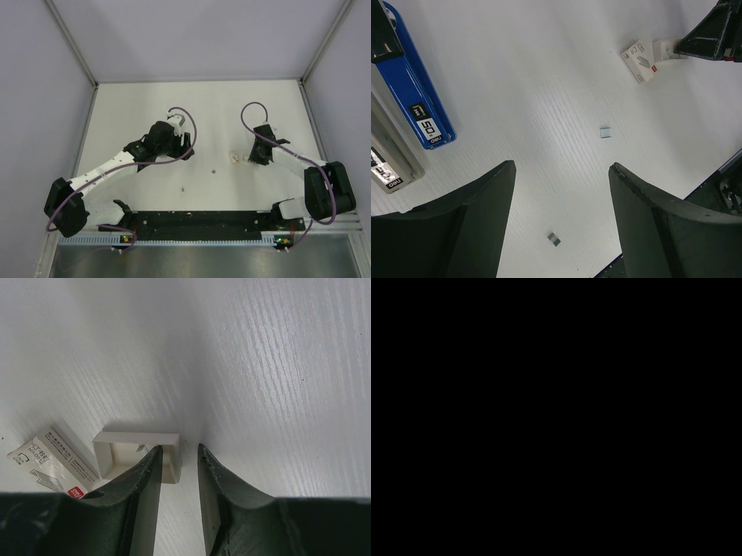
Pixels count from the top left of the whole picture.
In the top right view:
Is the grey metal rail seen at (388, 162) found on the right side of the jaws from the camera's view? No.
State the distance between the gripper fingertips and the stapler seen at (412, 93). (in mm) approx 150 millimeters
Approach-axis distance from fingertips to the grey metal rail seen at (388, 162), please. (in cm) Estimated 2.8 centimeters.
